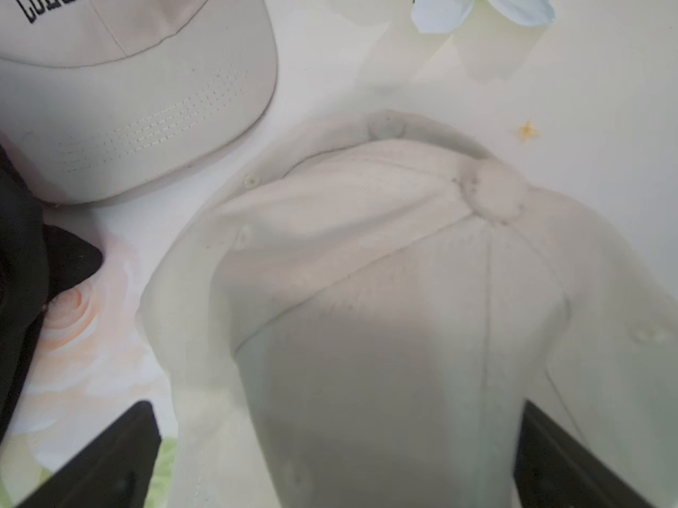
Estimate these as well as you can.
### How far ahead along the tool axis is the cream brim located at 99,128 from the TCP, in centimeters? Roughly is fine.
15 centimeters from the fingertips.

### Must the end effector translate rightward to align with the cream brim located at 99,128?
Nope

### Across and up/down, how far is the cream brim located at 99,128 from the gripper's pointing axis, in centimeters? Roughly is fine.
Go 14 centimeters to the left and 3 centimeters up.

